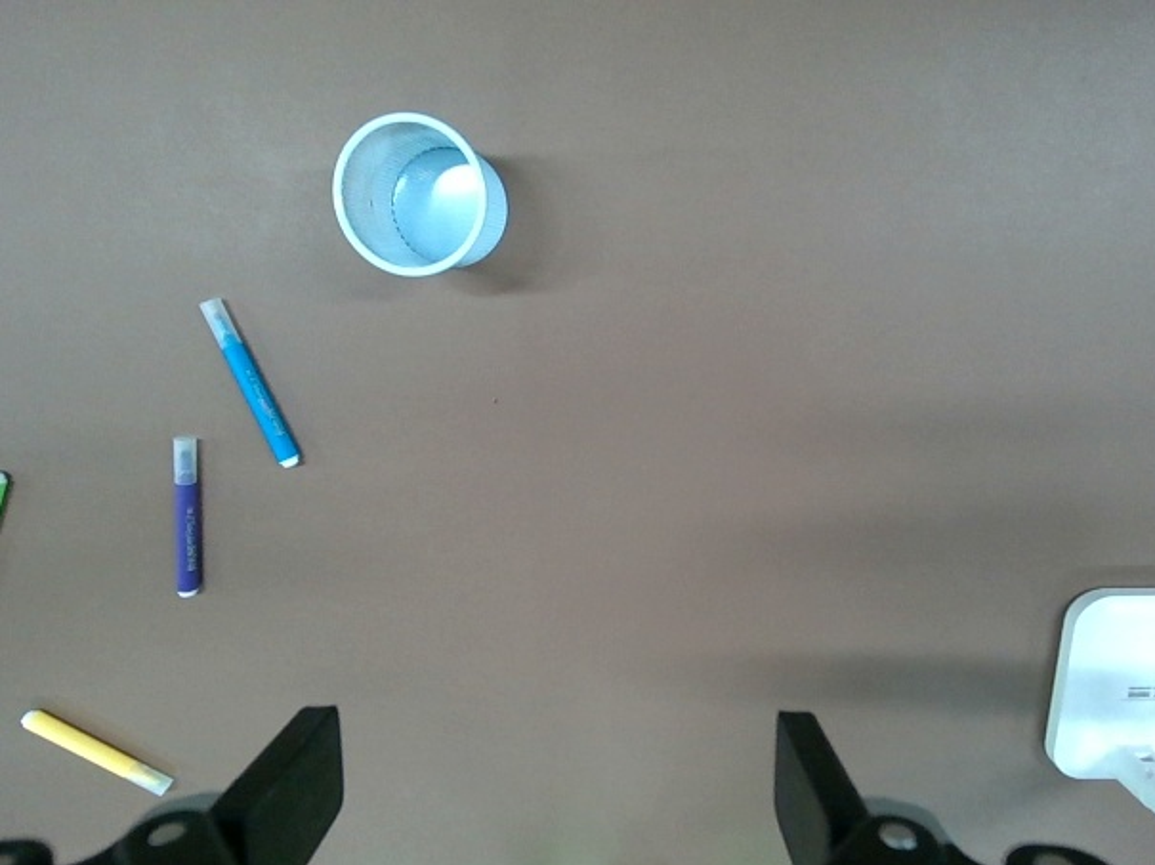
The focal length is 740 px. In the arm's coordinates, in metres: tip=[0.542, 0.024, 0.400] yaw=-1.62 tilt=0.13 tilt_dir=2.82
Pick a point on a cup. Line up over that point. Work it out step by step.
Cup: pixel (422, 209)
Spot straight below the gripper: (613, 414)
Gap right in the image ≈ -0.131 m
Gap up in the image ≈ 0.148 m
Image right, in the arm's axes = (cos(yaw), sin(yaw)) = (cos(-1.62), sin(-1.62)) = (-0.049, -0.999)
Image up, in the arm's axes = (-sin(yaw), cos(yaw)) = (0.999, -0.049)
Move = gap right · image right + gap up · image up = -0.131 · (-0.049, -0.999) + 0.148 · (0.999, -0.049) = (0.154, 0.124) m
New position = tip + move = (0.542, 0.024) + (0.154, 0.124) = (0.696, 0.148) m
Length of the move = √(0.154² + 0.124²) = 0.198 m
Lined up already (within 0.02 m)? 0.198 ≥ 0.02, so no
